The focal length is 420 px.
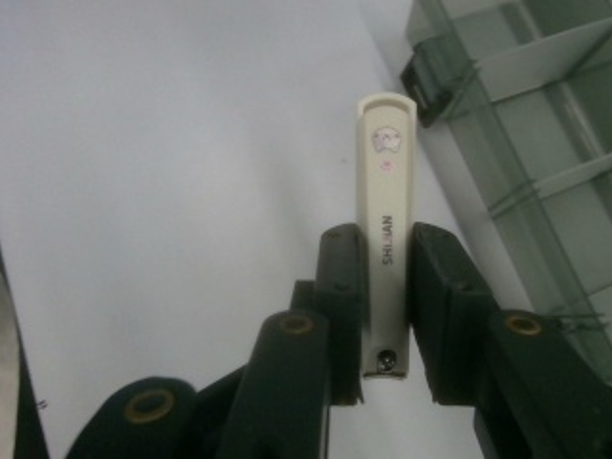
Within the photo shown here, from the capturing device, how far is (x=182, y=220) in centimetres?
17.8

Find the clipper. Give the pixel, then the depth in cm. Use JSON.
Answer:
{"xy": [385, 180], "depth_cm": 8.6}

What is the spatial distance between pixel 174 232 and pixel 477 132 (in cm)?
12.7

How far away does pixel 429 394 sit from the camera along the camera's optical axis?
0.525 ft

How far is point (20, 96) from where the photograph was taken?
0.192 metres

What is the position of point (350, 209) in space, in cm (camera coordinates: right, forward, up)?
(1.9, 17.6, 0.8)

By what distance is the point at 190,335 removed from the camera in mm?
169

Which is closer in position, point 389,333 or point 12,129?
point 389,333

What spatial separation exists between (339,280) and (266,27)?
0.523 ft

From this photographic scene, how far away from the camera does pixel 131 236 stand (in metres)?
0.178

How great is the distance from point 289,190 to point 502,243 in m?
0.093

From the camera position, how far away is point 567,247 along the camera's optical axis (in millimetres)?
168

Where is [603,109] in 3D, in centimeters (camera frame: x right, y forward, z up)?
(12.8, 16.7, 5.2)

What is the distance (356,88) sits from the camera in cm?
18.7

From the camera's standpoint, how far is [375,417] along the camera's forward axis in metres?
0.160

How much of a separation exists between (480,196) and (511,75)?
0.164 feet

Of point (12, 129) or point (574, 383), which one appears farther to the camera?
point (12, 129)
